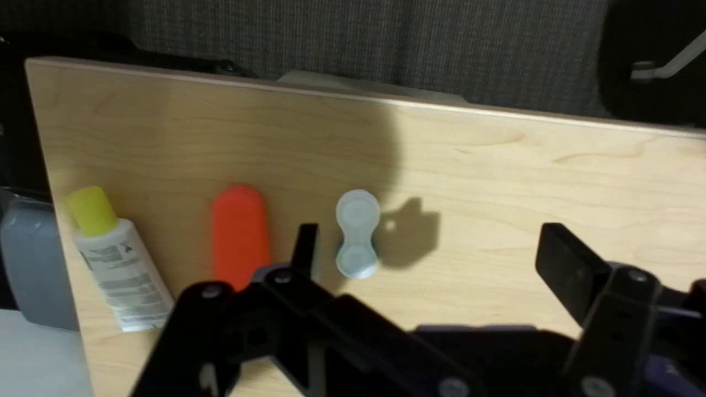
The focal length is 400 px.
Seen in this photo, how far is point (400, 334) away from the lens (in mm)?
87

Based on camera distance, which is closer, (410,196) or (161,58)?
(410,196)

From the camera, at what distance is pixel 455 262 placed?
0.306 m

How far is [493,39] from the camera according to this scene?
3.147 ft

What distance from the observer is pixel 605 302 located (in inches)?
3.86

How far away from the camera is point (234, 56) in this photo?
982mm

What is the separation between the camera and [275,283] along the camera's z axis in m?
0.112

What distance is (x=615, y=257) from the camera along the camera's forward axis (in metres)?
0.303

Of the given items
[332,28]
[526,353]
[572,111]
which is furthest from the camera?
[572,111]

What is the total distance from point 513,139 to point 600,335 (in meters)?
0.202

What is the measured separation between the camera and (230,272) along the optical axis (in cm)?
28.7

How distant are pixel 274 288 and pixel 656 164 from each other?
284 mm

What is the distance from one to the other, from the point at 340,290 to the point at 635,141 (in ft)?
0.757

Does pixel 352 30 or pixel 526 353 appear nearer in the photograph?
pixel 526 353

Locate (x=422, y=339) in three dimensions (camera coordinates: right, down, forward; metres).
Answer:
(0.015, 0.032, 0.093)

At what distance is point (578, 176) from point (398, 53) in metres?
0.769

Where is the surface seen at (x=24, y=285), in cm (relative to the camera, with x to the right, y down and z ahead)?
(-82.2, 21.4, 100.7)

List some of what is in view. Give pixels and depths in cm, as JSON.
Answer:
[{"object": "table", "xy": [524, 181], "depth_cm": 28.0}, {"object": "yellow-capped tube", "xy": [123, 271], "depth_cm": 28.3}, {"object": "red case", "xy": [241, 231], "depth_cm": 27.6}]
